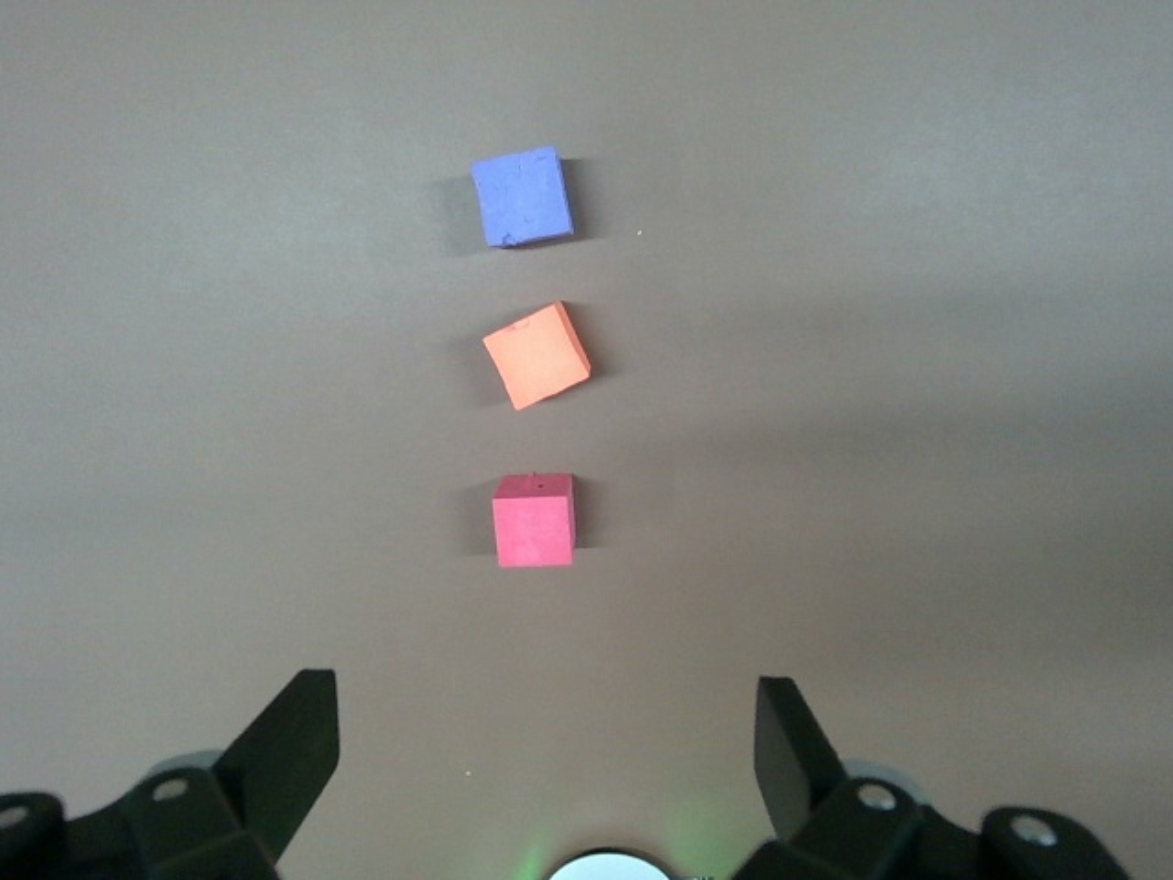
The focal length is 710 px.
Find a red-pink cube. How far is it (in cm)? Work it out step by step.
Position in the image: (532, 503)
Opposite edges: (534, 473), (534, 565)
Size in pixels = 565 − 473 = 92 px
Actual size ≈ 7.8 cm
Distance = focal length × actual size ÷ size in pixels = 710 × 7.8 ÷ 92 = 60.2 cm
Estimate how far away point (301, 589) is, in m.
0.651
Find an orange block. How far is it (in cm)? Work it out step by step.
Position in the image: (539, 356)
Opposite edges: (500, 373), (577, 338)
Size in pixels = √((577 − 500)² + (373 − 338)²) = 85 px
Actual size ≈ 6.5 cm
Distance = focal length × actual size ÷ size in pixels = 710 × 6.5 ÷ 85 = 54.3 cm
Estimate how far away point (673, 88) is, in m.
0.536
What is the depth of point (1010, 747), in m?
0.676
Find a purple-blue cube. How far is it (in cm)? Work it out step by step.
Position in the image: (519, 184)
Opposite edges: (513, 154), (531, 241)
Size in pixels = √((531 − 513)² + (241 − 154)²) = 89 px
Actual size ≈ 6.0 cm
Distance = focal length × actual size ÷ size in pixels = 710 × 6.0 ÷ 89 = 47.9 cm
